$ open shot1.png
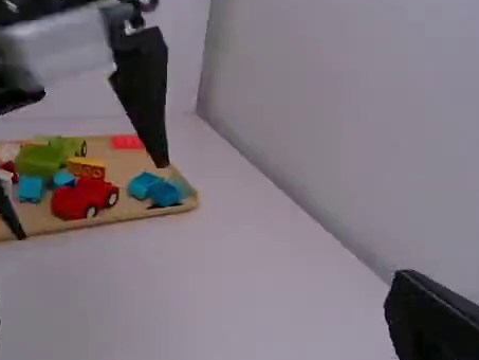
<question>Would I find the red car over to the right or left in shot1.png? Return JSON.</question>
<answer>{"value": "left"}</answer>
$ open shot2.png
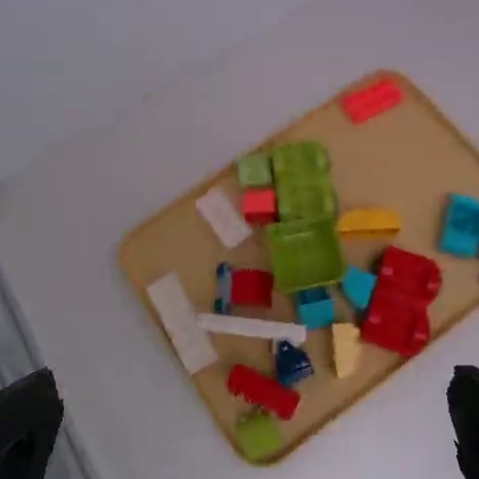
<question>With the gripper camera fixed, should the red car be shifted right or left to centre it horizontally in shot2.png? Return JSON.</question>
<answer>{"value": "left"}</answer>
